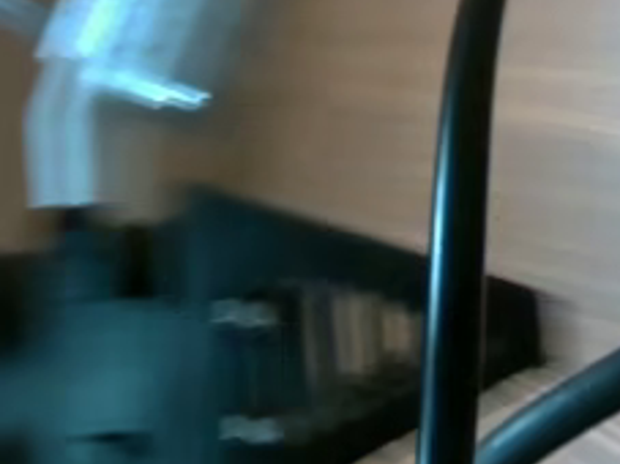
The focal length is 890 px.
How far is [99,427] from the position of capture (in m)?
0.177

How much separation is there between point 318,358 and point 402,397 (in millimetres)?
18

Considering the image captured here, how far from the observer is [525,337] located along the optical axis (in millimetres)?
175

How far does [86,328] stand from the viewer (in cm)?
18.2

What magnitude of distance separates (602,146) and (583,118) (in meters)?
0.023

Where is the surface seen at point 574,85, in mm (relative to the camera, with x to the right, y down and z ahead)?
(148, -81, 478)

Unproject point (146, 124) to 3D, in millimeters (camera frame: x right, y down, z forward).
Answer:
(-38, -26, 213)

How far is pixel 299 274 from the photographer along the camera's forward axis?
0.170 meters

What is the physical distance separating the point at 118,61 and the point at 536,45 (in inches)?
14.09

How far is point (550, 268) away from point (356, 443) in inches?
13.14

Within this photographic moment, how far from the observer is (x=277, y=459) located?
0.165 meters

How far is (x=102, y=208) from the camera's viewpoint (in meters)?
0.188

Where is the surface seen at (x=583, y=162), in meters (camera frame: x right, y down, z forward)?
(0.148, -0.038, 0.466)

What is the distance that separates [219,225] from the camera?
16.7 cm

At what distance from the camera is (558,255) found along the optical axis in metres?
0.475

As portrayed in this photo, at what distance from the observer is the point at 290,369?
16.8cm
